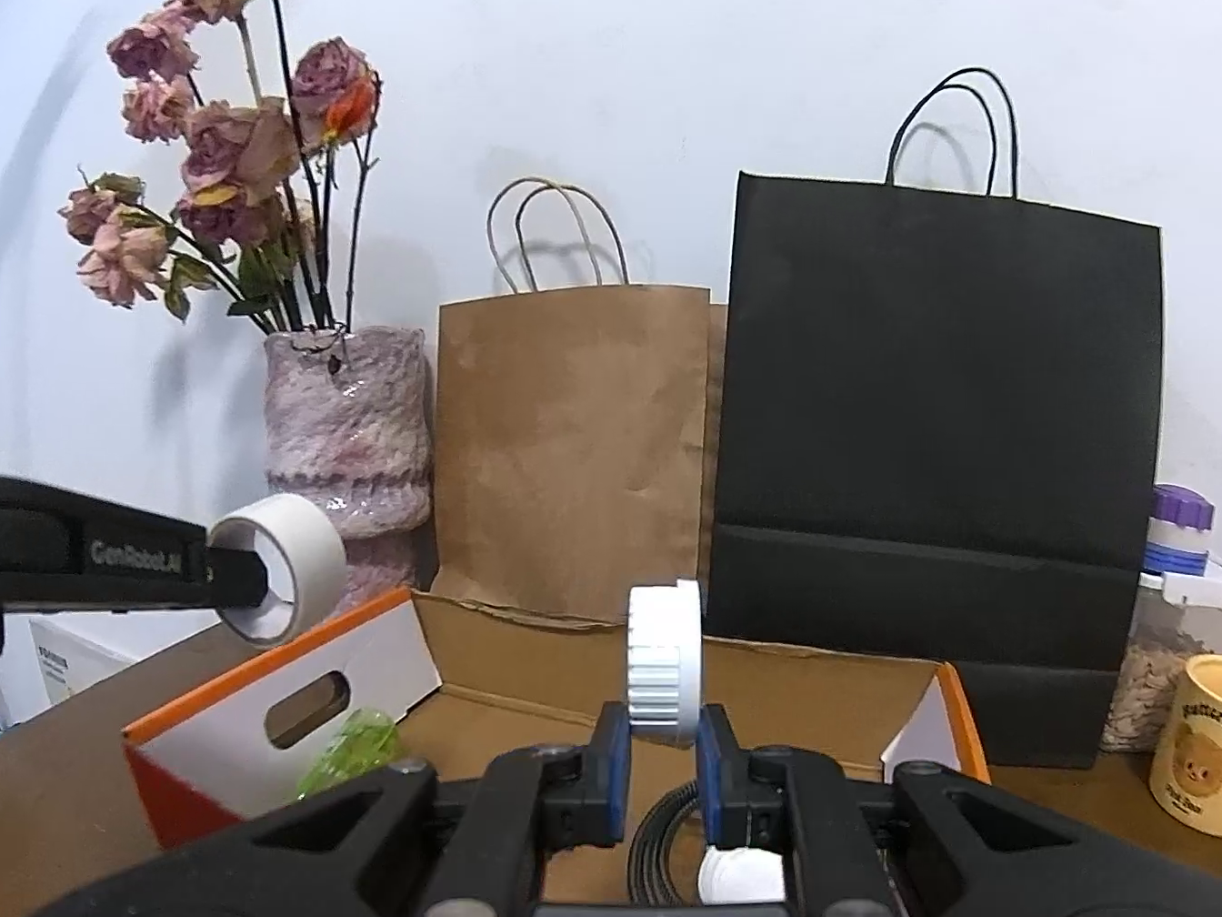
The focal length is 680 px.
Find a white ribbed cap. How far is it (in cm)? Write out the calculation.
Position in the image: (663, 623)
Edge pixels: (664, 587), (664, 740)
Apparent span = 740 − 587 = 153 px
Real span ≈ 3.1 cm
Depth = focal length × real span / apparent span = 680 × 3.1 / 153 = 13.8 cm
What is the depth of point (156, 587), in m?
0.134
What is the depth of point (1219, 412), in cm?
37.9
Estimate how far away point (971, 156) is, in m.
0.381
